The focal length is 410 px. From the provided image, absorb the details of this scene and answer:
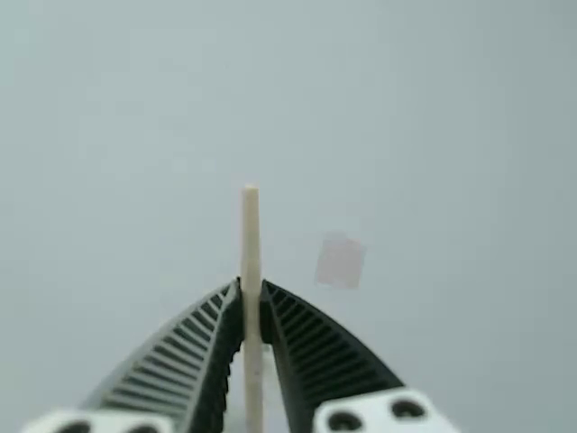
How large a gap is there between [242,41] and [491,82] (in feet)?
0.897

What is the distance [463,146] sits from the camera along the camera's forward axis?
451mm

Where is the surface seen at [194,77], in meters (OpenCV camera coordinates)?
(-0.083, -0.131, 0.395)

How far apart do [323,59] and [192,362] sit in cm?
38.2

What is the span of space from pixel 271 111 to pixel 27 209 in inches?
9.67

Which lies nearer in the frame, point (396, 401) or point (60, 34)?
point (396, 401)

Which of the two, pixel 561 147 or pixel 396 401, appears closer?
pixel 396 401

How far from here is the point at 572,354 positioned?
19.83 inches

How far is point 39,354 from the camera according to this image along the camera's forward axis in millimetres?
391

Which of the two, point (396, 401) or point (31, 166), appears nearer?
point (396, 401)

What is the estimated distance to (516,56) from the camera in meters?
0.450

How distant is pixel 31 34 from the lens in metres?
0.362

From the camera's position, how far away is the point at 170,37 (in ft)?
1.261

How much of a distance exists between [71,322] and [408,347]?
35.4 centimetres

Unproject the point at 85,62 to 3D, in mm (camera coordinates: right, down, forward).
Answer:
(-176, -135, 370)

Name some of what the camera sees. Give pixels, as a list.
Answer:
- wooden chopstick [251,231]

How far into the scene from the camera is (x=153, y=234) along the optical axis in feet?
1.315

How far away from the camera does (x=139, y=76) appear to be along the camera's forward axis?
381mm
